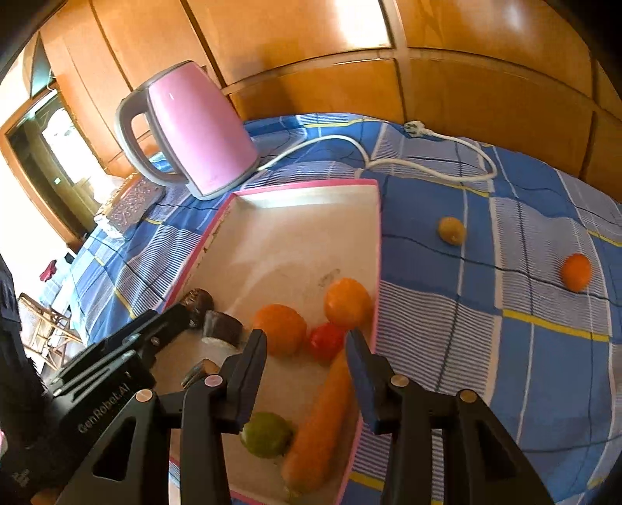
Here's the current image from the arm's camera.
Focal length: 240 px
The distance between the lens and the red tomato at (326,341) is 15 centimetres.
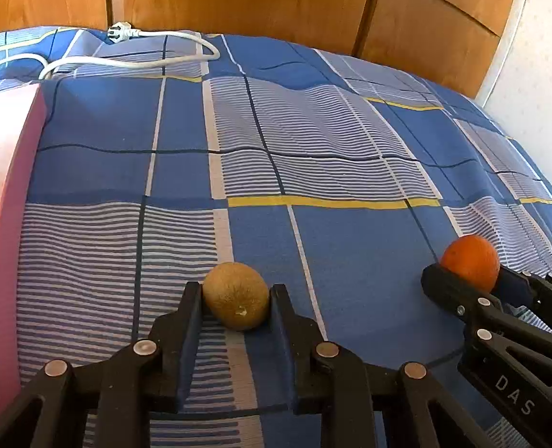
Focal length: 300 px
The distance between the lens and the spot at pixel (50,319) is 9 centimetres.
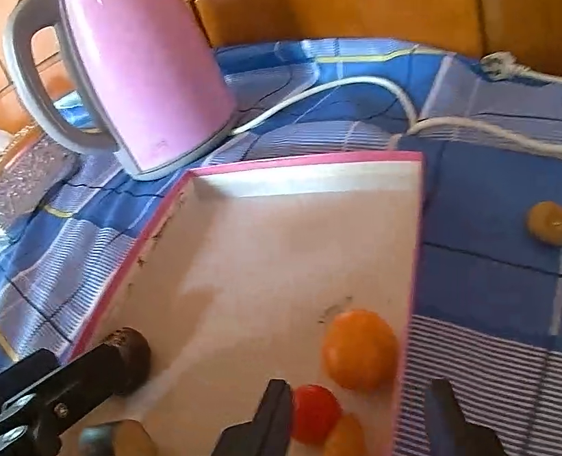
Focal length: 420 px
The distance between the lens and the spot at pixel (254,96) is 50 centimetres.
